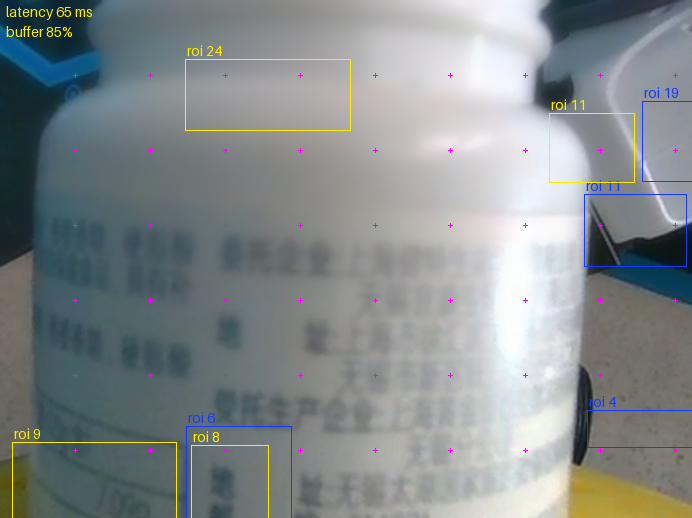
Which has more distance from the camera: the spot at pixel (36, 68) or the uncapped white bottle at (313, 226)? spot at pixel (36, 68)
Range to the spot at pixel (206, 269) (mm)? 47
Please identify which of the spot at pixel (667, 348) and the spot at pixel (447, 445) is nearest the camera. spot at pixel (447, 445)
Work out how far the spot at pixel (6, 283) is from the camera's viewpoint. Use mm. 615
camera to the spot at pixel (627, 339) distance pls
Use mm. 615
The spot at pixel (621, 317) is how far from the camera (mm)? 639
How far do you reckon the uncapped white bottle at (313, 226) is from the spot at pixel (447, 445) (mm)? 17
